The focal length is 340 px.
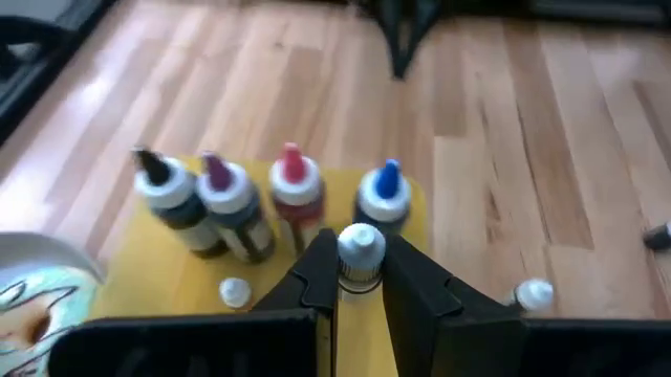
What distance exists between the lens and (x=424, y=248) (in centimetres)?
27.2

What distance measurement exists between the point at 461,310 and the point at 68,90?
45.0cm

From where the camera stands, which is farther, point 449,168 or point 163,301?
point 449,168

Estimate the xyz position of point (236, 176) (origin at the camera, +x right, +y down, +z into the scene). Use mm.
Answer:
(-57, -9, 190)

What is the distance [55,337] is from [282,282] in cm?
22.6

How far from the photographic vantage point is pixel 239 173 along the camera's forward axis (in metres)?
0.193

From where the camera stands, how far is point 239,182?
0.190 metres

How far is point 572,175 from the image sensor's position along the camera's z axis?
0.312 m

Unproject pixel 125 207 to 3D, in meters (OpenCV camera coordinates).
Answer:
(-0.182, 0.014, 0.288)

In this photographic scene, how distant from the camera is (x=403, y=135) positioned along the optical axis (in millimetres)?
334

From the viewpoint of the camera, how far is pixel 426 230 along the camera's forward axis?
11.10 inches

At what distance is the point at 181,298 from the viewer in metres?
0.251

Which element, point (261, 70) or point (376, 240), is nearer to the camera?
point (376, 240)

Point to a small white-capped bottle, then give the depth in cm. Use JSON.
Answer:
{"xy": [233, 291], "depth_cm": 21.1}

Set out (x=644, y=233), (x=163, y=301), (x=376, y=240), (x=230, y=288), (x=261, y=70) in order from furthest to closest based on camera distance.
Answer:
(x=261, y=70)
(x=644, y=233)
(x=163, y=301)
(x=230, y=288)
(x=376, y=240)

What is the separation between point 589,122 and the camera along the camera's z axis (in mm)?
346

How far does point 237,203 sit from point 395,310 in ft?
0.422

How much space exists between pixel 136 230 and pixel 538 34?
1.623ft
